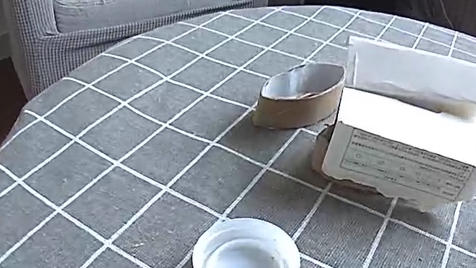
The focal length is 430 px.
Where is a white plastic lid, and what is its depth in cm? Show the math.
Pixel: (248, 265)
Edge pixels: (193, 267), (298, 267)
Apparent size = 298 - 193 = 105 px
True size ≈ 3.9 cm
Distance = focal length * true size / apparent size = 430 * 3.9 / 105 = 16.0 cm
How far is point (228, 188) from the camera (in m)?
0.202
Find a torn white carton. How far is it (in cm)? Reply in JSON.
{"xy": [408, 135], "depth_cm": 18.0}
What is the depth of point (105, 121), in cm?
23.5
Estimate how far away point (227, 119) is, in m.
0.243
